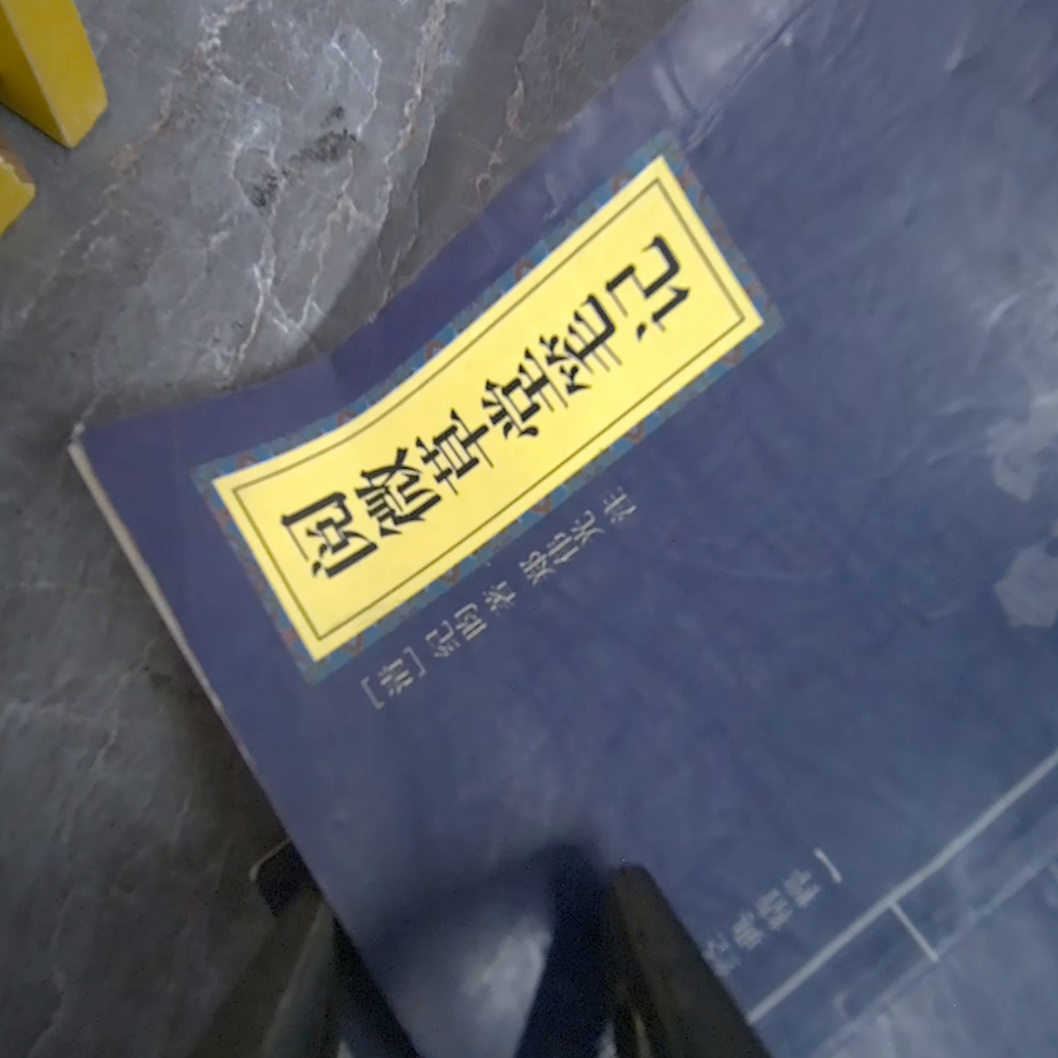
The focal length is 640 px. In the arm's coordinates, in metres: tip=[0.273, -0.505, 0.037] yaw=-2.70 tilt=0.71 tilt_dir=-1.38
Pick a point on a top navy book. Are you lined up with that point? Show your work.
Top navy book: pixel (773, 630)
Going straight down, the gripper lands at: (461, 918)
Offset right in the image ≈ 0.047 m
Offset up in the image ≈ 0.040 m
Image right, in the arm's axes = (cos(yaw), sin(yaw)) = (cos(-2.70), sin(-2.70)) = (-0.904, -0.427)
Image up, in the arm's axes = (-sin(yaw), cos(yaw)) = (0.427, -0.904)
Move = offset right × image right + offset up × image up = 0.047 × (-0.904, -0.427) + 0.040 × (0.427, -0.904) = (-0.025, -0.056) m
Target = tip + move = (0.273, -0.505) + (-0.025, -0.056) = (0.248, -0.561) m
Length of the move = √((-0.025)² + (-0.056)²) = 0.061 m
Lined up (within 0.02 m)? 0.061 ≥ 0.02, so no
